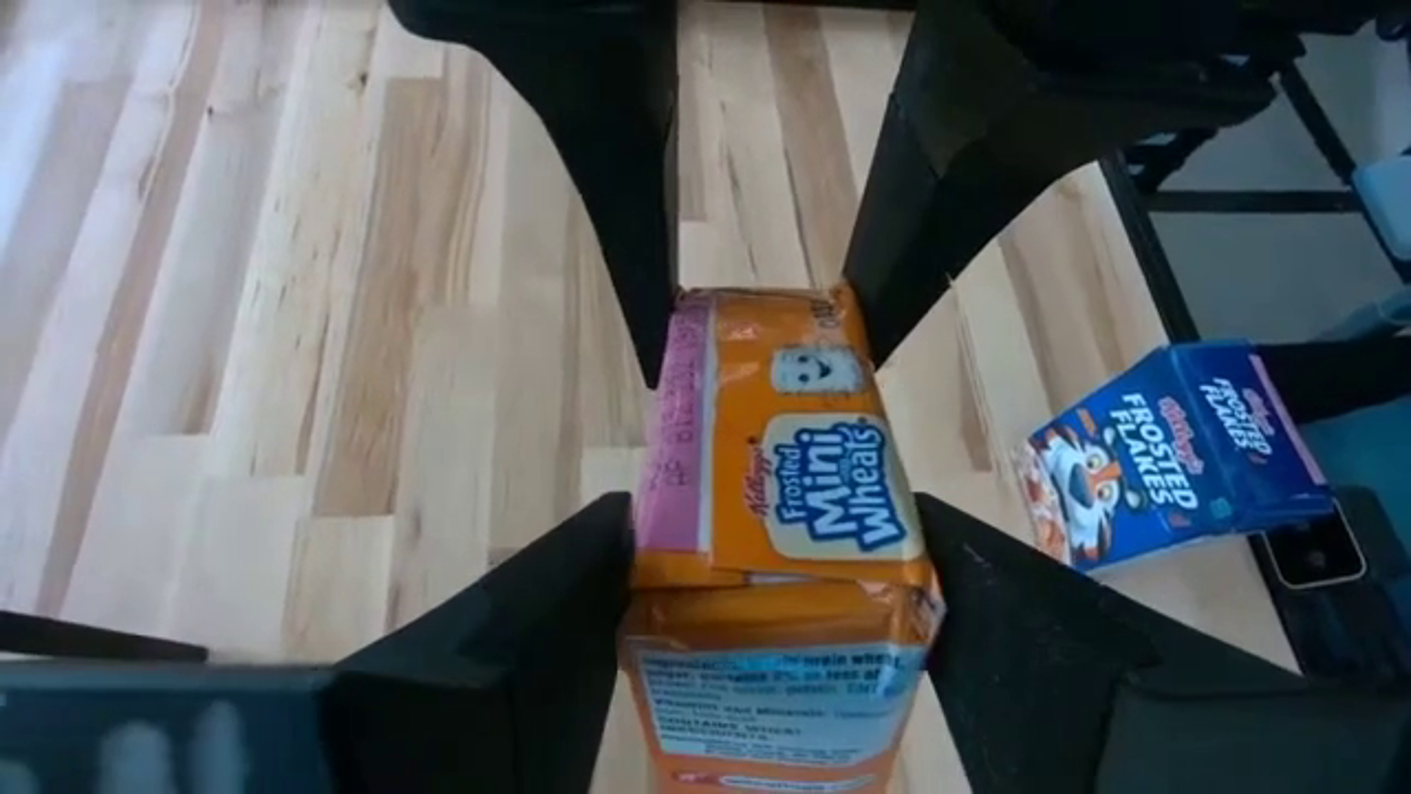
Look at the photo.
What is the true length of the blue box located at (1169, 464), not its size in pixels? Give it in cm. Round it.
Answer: 12 cm
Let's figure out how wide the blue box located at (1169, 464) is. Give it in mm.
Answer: 76 mm
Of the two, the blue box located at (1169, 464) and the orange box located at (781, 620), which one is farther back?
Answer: the blue box
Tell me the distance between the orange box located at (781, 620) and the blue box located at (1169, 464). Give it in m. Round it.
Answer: 0.27 m
